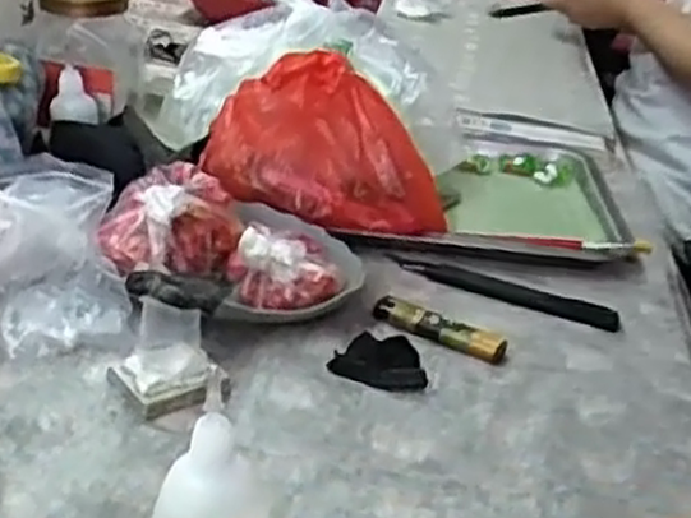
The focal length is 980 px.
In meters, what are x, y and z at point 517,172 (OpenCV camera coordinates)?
(0.140, -0.070, 0.802)

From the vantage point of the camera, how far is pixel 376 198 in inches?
25.34

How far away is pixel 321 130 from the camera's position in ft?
2.080

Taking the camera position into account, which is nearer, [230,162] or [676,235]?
[230,162]

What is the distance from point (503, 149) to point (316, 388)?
1.165ft

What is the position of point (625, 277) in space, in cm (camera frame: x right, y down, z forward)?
(18.9, 1.2, 66.6)

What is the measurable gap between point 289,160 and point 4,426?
25.6cm

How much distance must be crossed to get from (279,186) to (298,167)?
0.018m

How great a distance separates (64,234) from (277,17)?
0.324 meters

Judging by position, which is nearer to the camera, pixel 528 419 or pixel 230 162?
pixel 528 419

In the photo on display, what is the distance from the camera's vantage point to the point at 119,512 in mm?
422

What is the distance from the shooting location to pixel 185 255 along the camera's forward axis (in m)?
0.570

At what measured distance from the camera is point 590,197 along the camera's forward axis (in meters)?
0.774

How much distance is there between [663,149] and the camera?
1188 millimetres

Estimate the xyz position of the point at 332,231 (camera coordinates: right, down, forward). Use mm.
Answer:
(-8, -18, 633)

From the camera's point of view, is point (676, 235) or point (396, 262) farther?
point (676, 235)

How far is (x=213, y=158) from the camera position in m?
0.643

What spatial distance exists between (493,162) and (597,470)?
1.208 ft

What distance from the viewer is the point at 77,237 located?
550 mm

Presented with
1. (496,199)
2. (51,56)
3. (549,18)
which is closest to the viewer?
(51,56)

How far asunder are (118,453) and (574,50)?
0.896 m

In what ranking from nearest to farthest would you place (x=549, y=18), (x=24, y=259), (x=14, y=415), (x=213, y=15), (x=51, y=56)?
(x=14, y=415) → (x=24, y=259) → (x=51, y=56) → (x=213, y=15) → (x=549, y=18)

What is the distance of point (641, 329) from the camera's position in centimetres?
60.0
